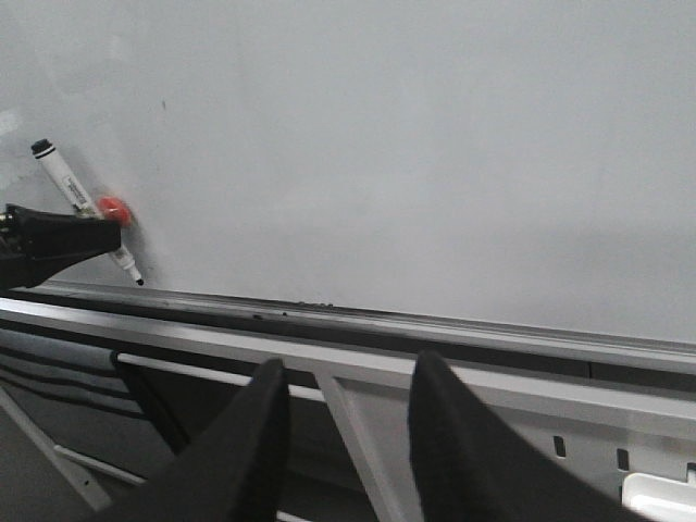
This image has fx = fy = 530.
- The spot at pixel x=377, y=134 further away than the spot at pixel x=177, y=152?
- Nope.
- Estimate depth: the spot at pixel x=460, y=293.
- About 329 millimetres.
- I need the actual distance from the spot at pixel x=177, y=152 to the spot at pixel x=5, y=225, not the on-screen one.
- About 126 millimetres.
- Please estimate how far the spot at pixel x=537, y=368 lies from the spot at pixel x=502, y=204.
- About 123 millimetres.
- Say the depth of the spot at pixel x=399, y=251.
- About 329 millimetres.
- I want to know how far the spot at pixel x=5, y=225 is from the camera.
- About 365 millimetres.
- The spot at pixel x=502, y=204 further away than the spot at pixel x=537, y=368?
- Nope.
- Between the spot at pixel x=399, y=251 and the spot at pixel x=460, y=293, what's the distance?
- About 45 millimetres.
